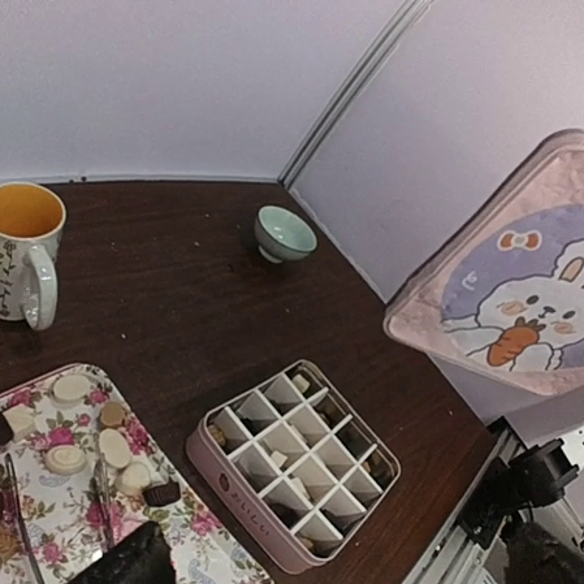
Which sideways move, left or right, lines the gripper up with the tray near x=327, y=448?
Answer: Left
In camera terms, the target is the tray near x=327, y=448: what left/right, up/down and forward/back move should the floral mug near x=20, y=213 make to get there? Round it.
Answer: 12 in right, then 10 in down, then 5 in forward
